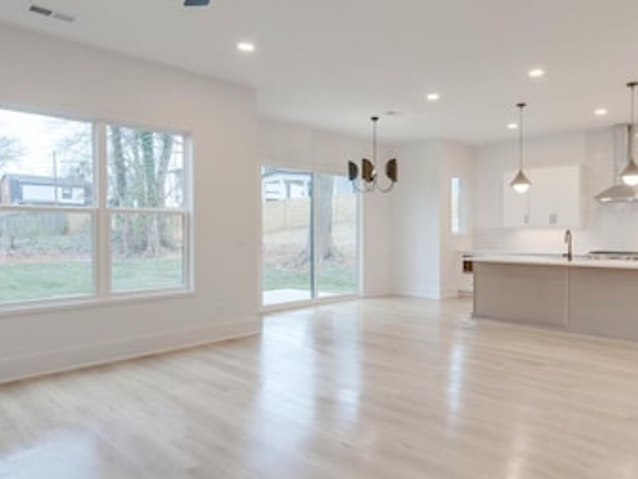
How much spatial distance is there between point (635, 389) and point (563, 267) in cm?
248

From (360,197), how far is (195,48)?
4.88 metres

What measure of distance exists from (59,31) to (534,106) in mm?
5769

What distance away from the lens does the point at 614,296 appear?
534 cm

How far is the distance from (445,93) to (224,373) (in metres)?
4.34

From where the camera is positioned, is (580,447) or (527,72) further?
(527,72)

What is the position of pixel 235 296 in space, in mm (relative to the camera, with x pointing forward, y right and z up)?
(6176, -1001, -731)

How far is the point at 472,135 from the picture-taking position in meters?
8.51

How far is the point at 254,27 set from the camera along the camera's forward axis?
4.30m

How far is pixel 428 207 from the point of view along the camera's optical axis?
9002mm

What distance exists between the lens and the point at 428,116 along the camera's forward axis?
7.21 meters

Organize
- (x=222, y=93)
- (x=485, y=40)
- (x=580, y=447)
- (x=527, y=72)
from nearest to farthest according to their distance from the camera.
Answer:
(x=580, y=447) → (x=485, y=40) → (x=527, y=72) → (x=222, y=93)

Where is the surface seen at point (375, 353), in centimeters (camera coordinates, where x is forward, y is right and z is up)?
(508, 67, -125)

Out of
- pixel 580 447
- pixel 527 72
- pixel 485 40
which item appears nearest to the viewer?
pixel 580 447

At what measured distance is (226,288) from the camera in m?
6.08

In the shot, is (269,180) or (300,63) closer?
(300,63)

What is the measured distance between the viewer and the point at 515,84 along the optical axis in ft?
17.8

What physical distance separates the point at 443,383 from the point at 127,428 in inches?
96.6

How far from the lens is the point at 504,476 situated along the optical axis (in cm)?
242

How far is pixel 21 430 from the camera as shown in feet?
11.4

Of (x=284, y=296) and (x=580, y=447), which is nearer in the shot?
(x=580, y=447)

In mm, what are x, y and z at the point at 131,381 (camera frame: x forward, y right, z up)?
(4453, -1624, -1275)

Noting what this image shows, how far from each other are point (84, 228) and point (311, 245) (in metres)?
4.06
